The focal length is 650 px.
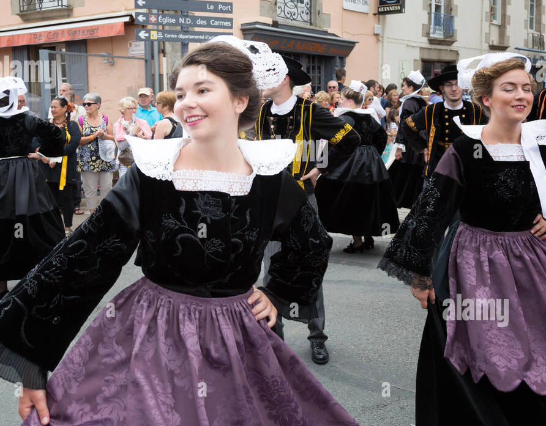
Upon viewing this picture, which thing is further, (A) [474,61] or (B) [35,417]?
(A) [474,61]

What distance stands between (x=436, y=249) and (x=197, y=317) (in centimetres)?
137

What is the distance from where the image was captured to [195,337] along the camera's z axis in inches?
77.4

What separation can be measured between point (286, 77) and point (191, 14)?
559 centimetres

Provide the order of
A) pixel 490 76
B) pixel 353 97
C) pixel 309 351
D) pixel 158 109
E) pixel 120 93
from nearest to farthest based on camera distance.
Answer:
pixel 490 76 → pixel 309 351 → pixel 353 97 → pixel 158 109 → pixel 120 93

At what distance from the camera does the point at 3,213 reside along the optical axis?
545cm

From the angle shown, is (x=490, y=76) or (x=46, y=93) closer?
(x=490, y=76)

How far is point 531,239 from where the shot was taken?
286 cm

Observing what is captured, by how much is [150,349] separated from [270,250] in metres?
2.18

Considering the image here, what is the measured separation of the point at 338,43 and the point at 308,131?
9.99 m

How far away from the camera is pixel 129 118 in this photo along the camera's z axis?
9363 millimetres

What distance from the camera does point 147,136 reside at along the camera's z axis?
27.5 feet

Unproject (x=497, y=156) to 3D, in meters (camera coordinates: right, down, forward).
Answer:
(1.03, -0.26, 2.92)

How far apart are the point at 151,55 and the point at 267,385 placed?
33.9 feet

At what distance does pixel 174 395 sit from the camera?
1.90 meters

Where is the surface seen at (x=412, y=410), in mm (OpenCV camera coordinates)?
(764, 1076, 3551)

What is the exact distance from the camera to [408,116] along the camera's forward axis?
803 centimetres

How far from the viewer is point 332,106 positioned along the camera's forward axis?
10.00 meters

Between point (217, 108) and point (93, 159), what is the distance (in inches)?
275

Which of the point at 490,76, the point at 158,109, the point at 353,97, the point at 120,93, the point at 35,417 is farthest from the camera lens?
the point at 120,93

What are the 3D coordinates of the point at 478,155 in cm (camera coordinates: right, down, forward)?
(95, -26, 292)

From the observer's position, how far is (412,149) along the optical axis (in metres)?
7.83

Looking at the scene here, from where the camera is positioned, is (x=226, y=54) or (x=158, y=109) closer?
(x=226, y=54)
